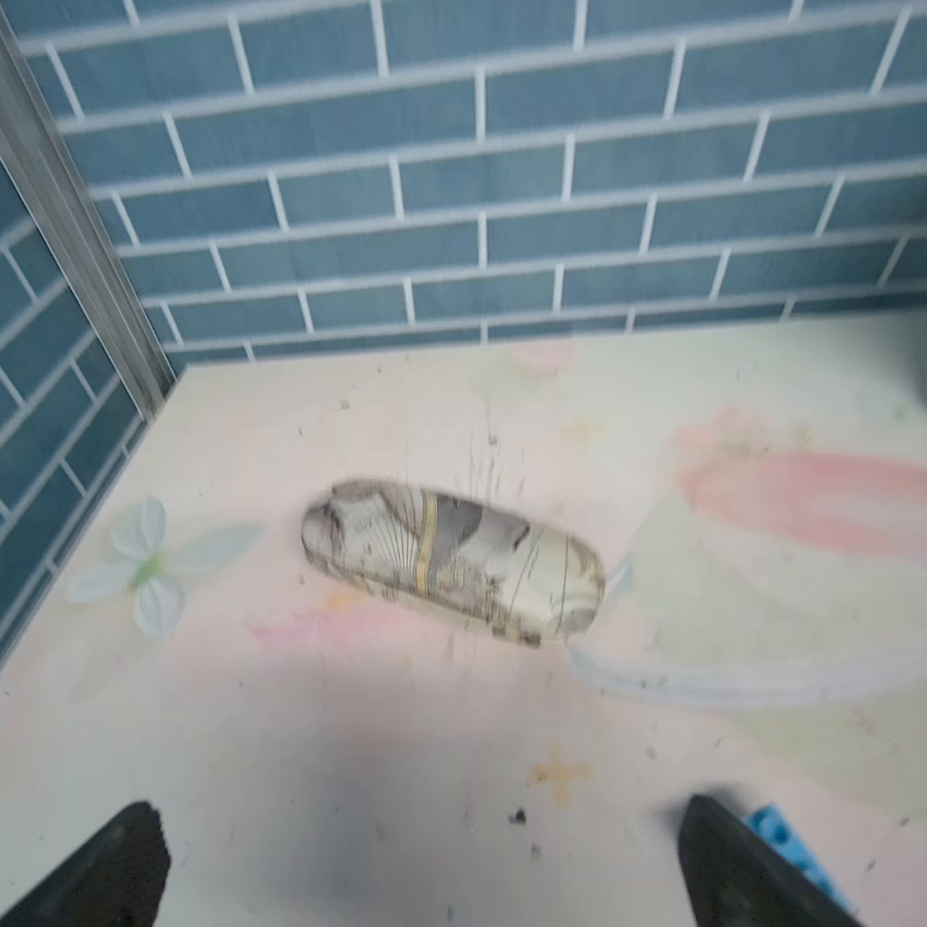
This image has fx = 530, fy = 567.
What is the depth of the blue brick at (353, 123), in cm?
39.1
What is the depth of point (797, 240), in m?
0.411
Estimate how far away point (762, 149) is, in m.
0.374
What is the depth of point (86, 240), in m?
0.418
